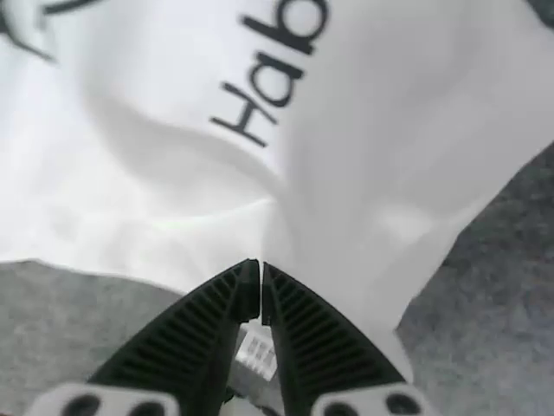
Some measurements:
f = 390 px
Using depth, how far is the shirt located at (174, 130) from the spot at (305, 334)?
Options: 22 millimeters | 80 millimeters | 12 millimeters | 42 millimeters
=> 80 millimeters
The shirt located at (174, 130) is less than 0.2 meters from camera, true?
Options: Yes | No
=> Yes
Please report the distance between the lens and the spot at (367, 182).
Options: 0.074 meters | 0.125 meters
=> 0.125 meters
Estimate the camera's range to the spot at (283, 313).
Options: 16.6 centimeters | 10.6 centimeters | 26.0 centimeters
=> 10.6 centimeters
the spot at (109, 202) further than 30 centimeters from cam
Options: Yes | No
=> No
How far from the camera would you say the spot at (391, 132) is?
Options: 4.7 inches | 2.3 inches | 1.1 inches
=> 4.7 inches
